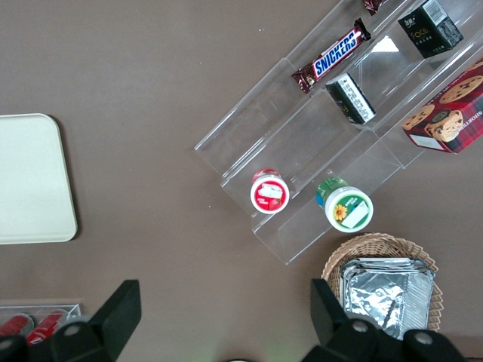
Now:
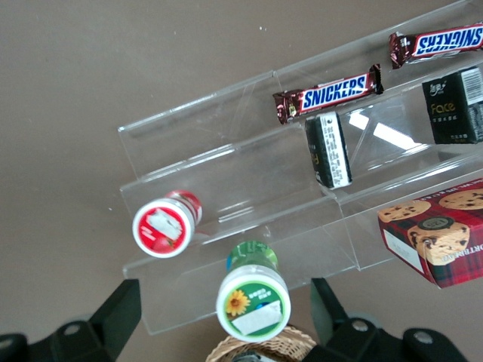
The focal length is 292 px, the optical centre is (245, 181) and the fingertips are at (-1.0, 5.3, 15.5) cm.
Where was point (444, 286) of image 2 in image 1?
[458, 151]
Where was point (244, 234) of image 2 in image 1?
[314, 180]
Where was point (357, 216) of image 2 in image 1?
[387, 134]
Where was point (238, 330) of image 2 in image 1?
[347, 227]
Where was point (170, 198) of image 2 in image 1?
[264, 175]
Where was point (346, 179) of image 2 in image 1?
[371, 113]
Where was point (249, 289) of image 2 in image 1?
[344, 201]
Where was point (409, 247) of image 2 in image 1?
[429, 138]
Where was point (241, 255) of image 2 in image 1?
[324, 190]
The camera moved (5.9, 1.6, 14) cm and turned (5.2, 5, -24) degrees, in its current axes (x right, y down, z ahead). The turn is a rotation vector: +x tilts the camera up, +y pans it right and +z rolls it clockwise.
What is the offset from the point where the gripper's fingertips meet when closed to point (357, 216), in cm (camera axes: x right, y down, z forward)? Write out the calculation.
Same point in image 1: (387, 134)
Lens distortion: small
Without the rotation = (387, 134) rotated by (-5.2, -5, 24) degrees = (358, 215)
Parallax in x = 358 - 357 = 1 px, too small to triangulate
Estimated depth ≈ 29.1 cm
Right of the camera = (x - centre x) · depth / focal length = (357 - 245) · 29.1 / 292 = 11.2 cm
Down from the camera = (y - centre y) · depth / focal length = (216 - 181) · 29.1 / 292 = 3.5 cm
Offset = (right, down, depth) - fingertips = (11.2, 3.5, 29.1) - (-1.0, 5.3, 15.5) = (12.2, -1.8, 13.6) cm
Is that point where the fingertips would close? no
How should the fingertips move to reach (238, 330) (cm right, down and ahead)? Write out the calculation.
Same point in image 1: (347, 227)
Lens distortion: small
Without the rotation = (347, 227) rotated by (-5.2, -5, 24) degrees = (289, 285)
Parallax in x = 289 - 238 = 51 px
Pixels from centre = 289 - 245 = 44 px
Depth = (focal length · move right - pixels from centre · move ahead) / parallax = (292 · 5.9 - 44 · 14) / 51 = (1722.8 - 616) / 51 = 1106.8 / 51 = 21.7 cm
Right of the camera ≈ -0.5 cm
Down from the camera ≈ 11.3 cm
Offset = (right, down, depth) - fingertips = (-0.5, 11.3, 21.7) - (-1.0, 5.3, 15.5) = (0.5, 6.0, 6.2) cm
Is that point where the fingertips would close? no
